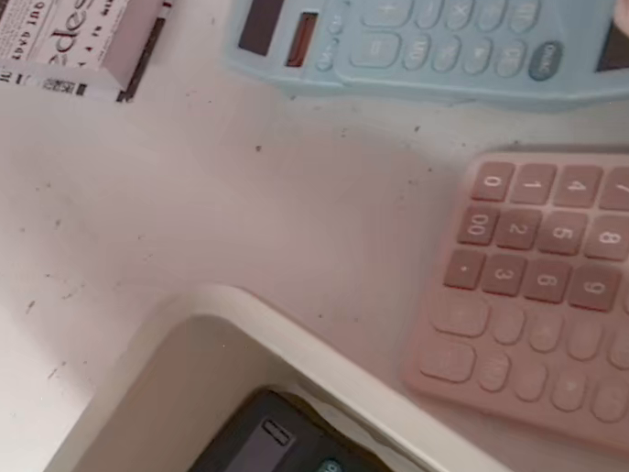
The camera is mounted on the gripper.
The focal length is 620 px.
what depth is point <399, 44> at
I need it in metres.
0.375 m
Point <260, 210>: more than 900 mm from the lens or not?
no
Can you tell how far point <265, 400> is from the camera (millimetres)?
300 mm
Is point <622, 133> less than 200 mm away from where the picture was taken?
no
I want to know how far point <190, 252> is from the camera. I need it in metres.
0.406 m
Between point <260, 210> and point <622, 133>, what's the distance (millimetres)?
174 mm
